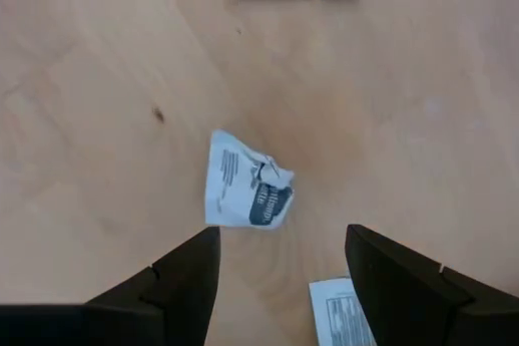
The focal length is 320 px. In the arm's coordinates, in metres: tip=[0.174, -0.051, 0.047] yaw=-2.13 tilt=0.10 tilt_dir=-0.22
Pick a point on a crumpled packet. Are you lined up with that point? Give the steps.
Crumpled packet: pixel (250, 193)
Going straight down, the gripper lands at: (276, 198)
Gap right in the picture ≈ -0.012 m
Gap up in the picture ≈ 0.000 m
Picture right, in the arm's axes = (cos(yaw), sin(yaw)) = (cos(-2.13), sin(-2.13)) = (-0.531, -0.848)
Picture up, in the arm's axes = (-sin(yaw), cos(yaw)) = (0.848, -0.531)
Move = gap right × picture right + gap up × picture up = -0.012 × (-0.531, -0.848) + 0.000 × (0.848, -0.531) = (0.006, 0.010) m
Target = tip + move = (0.174, -0.051) + (0.006, 0.010) = (0.180, -0.041) m
Distance to move = √(0.006² + 0.010²) = 0.012 m
Lined up (within 0.02 m)? 0.012 < 0.02, so yes
